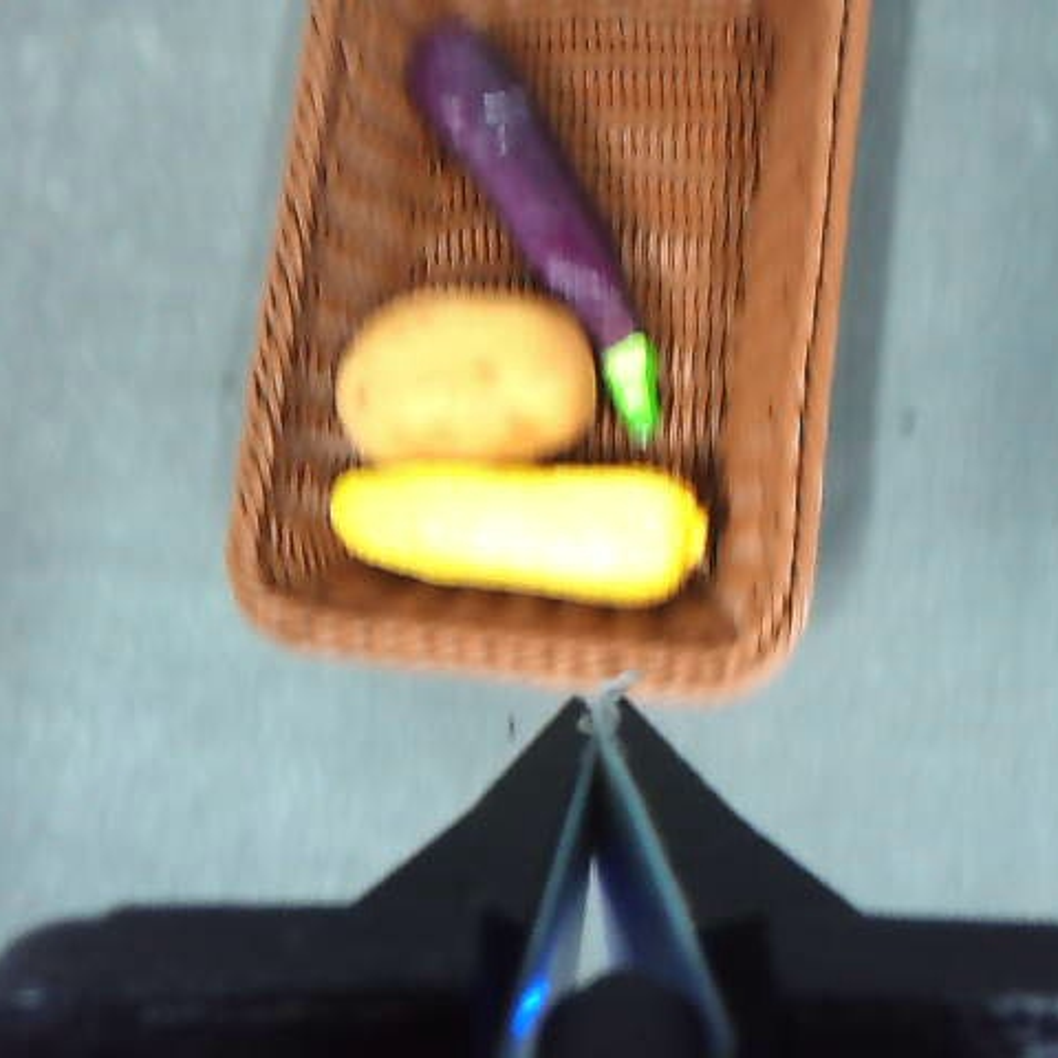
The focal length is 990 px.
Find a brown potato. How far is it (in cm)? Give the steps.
Pixel: (452, 373)
Opposite edges: (337, 376), (593, 372)
Size in the image = √((593 - 337)² + (376 - 372)²) = 256 px
True size ≈ 8.7 cm
Distance = focal length · true size / size in the image = 990 · 8.7 / 256 = 33.6 cm
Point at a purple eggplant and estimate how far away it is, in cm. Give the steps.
Pixel: (483, 111)
Opposite edges: (520, 248), (588, 203)
Size in the image = √((588 - 520)² + (248 - 203)²) = 82 px
True size ≈ 2.9 cm
Distance = focal length · true size / size in the image = 990 · 2.9 / 82 = 35.0 cm
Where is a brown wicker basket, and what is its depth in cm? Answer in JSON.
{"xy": [704, 115], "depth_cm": 39.1}
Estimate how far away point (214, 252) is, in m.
0.418
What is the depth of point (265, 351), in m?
0.340
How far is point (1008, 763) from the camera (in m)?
0.349
